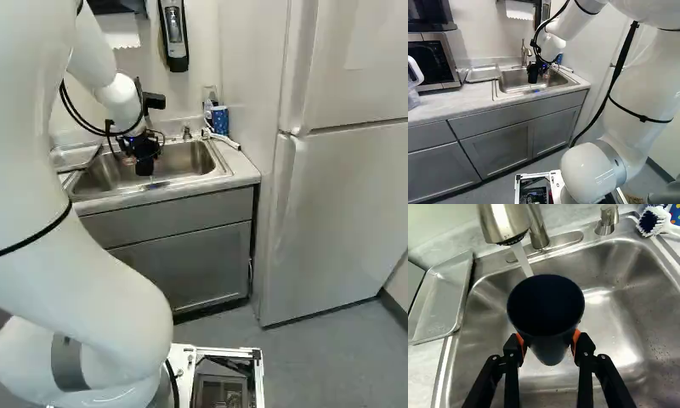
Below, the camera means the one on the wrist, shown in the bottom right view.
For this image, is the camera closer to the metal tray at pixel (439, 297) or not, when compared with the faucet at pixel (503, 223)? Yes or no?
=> No
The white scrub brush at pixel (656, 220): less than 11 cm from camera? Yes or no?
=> No
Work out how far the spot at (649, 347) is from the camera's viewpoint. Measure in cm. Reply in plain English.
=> The camera is 29 cm from the spot at (649, 347).
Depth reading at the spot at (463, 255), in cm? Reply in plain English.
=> 38 cm from the camera.
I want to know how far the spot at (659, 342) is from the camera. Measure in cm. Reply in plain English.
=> Approximately 26 cm.
